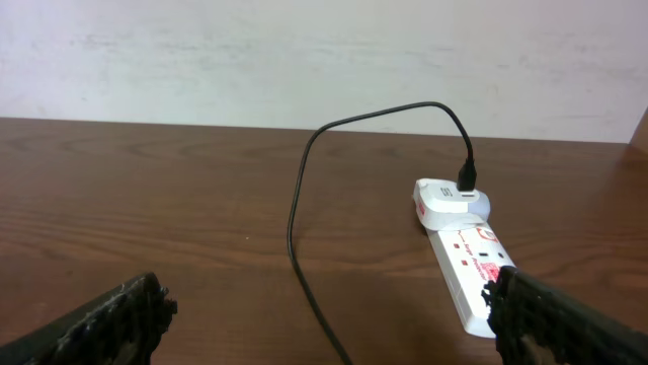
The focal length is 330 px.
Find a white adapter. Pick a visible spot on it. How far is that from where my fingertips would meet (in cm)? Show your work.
Where the fingertips would meet: at (320, 301), depth ≈ 9.5 cm
White adapter: at (453, 211), depth ≈ 32.6 cm
Forward = object depth − fingertip depth = 32.6 − 9.5 = 23.1 cm
Right of the fingertips ≈ 13.1 cm
Down from the fingertips ≈ -0.5 cm
Distance = √(forward² + right² + down²) = √(23.1² + 13.1² + (-0.5)²) = 26.6 cm
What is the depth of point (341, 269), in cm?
32.1
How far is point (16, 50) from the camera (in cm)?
54.7
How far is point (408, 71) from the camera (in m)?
0.556
